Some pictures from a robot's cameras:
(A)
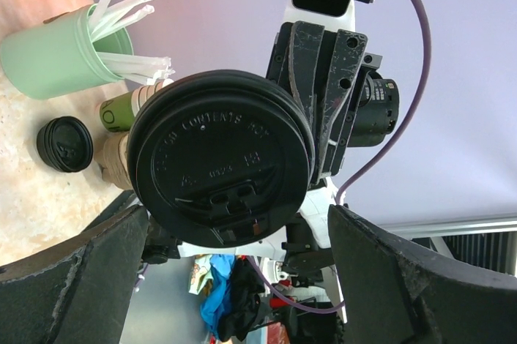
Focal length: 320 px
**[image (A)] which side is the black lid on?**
Left

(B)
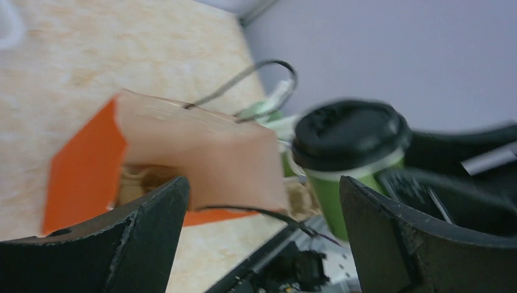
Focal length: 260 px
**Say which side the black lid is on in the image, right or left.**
Right

